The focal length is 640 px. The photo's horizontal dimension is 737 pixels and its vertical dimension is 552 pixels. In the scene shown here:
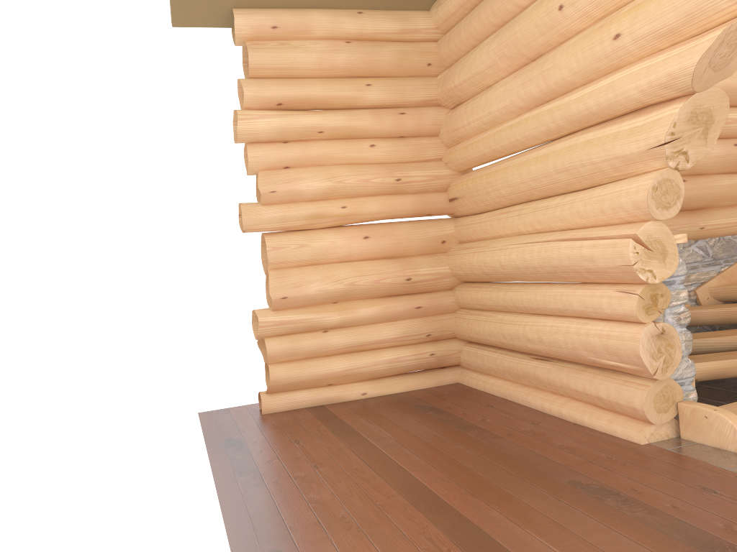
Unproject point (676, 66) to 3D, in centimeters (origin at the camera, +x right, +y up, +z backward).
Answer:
(196, 133, -406)

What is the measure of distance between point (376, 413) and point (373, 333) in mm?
1109

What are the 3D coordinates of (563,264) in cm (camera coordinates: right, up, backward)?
(163, 10, -532)

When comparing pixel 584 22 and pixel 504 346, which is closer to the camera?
pixel 584 22

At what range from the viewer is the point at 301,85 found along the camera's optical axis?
22.8ft

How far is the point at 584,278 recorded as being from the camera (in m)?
5.24

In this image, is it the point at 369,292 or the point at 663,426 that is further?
the point at 369,292

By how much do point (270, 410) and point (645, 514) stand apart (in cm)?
430

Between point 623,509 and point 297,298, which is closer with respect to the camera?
point 623,509

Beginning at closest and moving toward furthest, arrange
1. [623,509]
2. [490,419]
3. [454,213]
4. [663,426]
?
1. [623,509]
2. [663,426]
3. [490,419]
4. [454,213]

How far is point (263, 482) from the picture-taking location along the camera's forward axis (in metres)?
4.68

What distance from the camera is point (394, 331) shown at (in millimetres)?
7353

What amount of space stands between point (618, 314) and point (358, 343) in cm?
316

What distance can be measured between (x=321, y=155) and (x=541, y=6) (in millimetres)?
2787

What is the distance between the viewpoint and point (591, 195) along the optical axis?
203 inches

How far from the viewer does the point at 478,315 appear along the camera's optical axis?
7098mm

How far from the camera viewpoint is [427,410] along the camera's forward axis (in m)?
6.38

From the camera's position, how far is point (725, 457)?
167 inches

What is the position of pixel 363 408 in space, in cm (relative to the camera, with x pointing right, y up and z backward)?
(-6, -140, -672)

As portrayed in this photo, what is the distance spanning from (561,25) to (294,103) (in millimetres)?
2976

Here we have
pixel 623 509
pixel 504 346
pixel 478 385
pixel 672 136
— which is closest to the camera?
pixel 623 509

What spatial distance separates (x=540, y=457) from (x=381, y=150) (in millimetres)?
3995

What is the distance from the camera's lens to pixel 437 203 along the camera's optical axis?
7.55 meters
